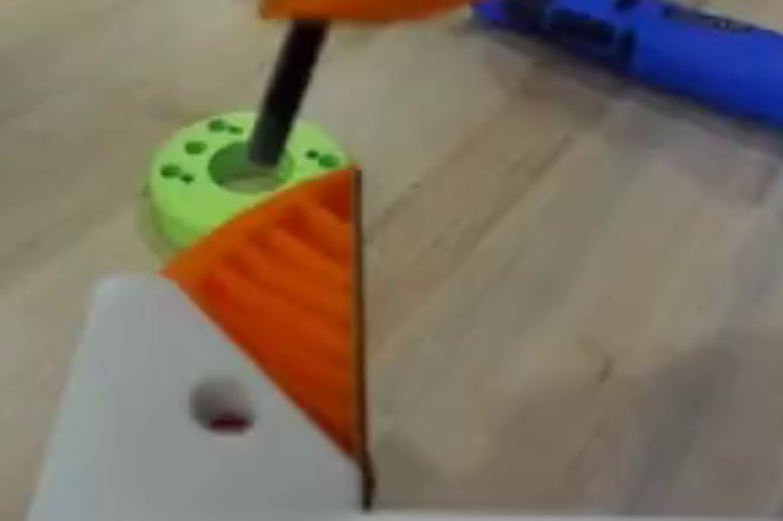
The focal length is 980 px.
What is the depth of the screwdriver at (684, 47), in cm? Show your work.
Actual size ≈ 4.1 cm
Opposite edges: (671, 90), (695, 13)
Size in the image = √((695 - 671)² + (90 - 13)²) = 81 px
Distance = focal length × actual size / size in the image = 980 × 4.1 / 81 = 49.6 cm
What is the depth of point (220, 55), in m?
0.541
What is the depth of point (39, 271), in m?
0.403
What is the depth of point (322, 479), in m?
0.129
